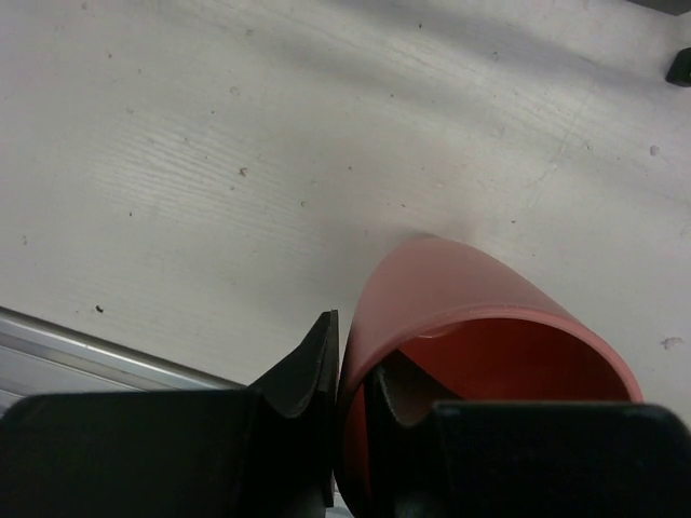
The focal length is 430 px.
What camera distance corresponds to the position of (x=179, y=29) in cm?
18.4

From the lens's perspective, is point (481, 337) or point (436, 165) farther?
point (436, 165)

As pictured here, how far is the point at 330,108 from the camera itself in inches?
7.57

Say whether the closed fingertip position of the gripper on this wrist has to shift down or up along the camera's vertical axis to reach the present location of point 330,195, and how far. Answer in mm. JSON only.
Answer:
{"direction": "up", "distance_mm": 52}

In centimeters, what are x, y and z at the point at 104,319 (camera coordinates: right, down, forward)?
(-13.7, 3.0, 23.0)

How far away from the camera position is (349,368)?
0.339ft

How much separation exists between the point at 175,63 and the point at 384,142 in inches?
3.96

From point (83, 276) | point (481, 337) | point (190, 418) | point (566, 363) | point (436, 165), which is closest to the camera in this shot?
point (190, 418)

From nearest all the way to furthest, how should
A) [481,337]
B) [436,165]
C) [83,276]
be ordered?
[481,337] < [436,165] < [83,276]

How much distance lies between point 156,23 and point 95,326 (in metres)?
0.158

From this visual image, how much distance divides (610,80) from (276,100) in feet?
0.486

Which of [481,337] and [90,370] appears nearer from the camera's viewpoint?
[481,337]

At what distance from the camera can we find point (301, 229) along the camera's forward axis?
0.691 ft

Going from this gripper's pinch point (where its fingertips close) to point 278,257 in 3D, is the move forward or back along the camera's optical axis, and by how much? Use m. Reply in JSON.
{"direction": "forward", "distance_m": 0.066}

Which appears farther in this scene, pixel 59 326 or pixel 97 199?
pixel 59 326

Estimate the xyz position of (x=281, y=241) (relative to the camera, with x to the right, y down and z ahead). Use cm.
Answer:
(-3.6, -1.2, 21.3)

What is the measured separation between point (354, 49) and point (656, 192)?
15.6 centimetres

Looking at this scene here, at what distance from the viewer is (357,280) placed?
0.218 metres

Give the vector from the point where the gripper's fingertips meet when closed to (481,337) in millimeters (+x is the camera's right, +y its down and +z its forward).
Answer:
(53, 11, 23)

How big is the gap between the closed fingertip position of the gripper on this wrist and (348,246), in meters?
0.069

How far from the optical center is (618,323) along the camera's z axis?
221mm

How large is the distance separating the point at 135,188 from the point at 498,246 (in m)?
0.181

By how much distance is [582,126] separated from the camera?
0.191 m

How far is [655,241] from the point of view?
20.6 centimetres

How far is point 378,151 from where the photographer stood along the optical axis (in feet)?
0.648

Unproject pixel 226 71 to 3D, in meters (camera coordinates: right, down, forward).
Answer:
(-0.057, -0.087, 0.189)
